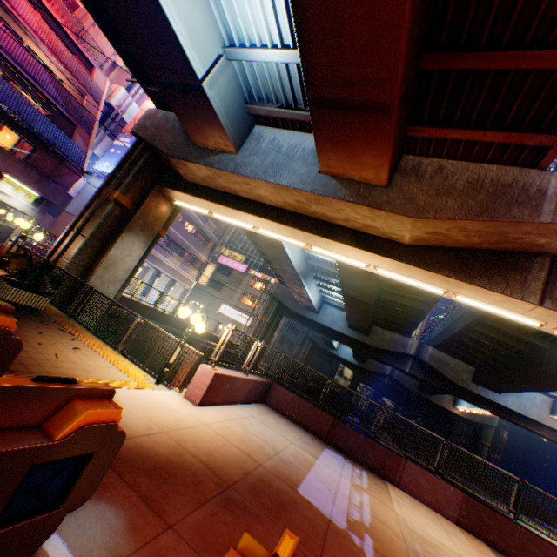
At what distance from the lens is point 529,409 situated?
2223 cm

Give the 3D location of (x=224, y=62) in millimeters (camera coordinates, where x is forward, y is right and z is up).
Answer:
(8281, -1617, 6431)

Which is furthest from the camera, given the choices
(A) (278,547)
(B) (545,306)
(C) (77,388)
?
(B) (545,306)

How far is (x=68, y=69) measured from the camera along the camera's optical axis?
70.8 feet

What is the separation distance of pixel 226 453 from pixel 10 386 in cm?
461

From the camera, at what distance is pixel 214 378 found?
7285mm

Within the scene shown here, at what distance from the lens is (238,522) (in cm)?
357

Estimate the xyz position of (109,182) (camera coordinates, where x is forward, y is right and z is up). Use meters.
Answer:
(12.13, -7.37, 4.19)

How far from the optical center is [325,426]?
10.9 metres

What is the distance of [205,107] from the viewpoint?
870cm

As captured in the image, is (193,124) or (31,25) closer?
(193,124)

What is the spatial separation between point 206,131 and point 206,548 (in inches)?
423

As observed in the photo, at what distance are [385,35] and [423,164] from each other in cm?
400

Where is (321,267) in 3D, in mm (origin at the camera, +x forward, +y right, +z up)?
(20281, 3137, 792)

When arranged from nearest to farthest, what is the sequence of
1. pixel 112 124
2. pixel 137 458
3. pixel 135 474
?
1. pixel 135 474
2. pixel 137 458
3. pixel 112 124

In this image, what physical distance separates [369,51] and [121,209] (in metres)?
11.1

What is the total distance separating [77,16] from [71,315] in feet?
94.5

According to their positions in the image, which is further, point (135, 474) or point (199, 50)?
point (199, 50)

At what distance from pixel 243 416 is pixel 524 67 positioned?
34.4ft

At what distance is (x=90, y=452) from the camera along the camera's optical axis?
210 centimetres

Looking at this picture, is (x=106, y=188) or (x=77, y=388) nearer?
(x=77, y=388)

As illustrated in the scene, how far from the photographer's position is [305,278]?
22.0 metres

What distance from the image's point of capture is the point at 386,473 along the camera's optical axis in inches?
387
